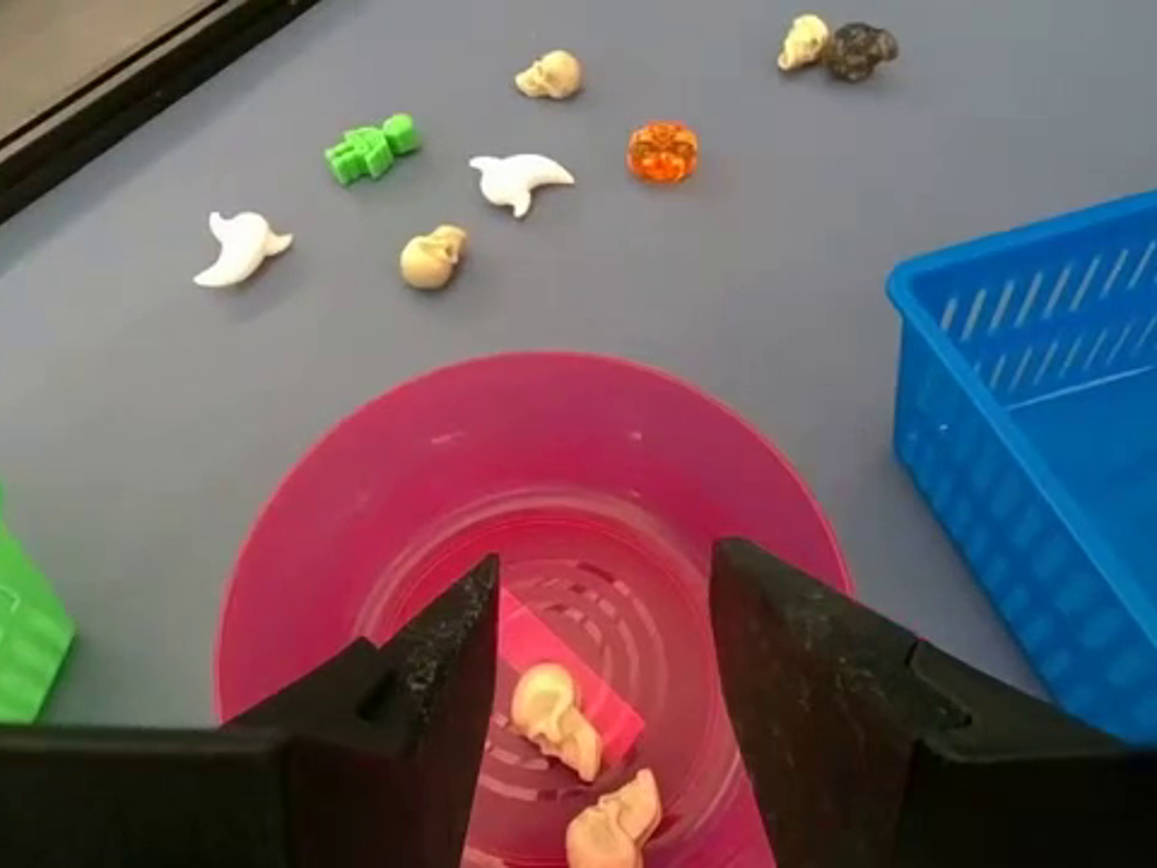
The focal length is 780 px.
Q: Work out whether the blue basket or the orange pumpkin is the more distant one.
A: the orange pumpkin
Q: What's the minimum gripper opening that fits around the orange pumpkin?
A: ~23 millimeters
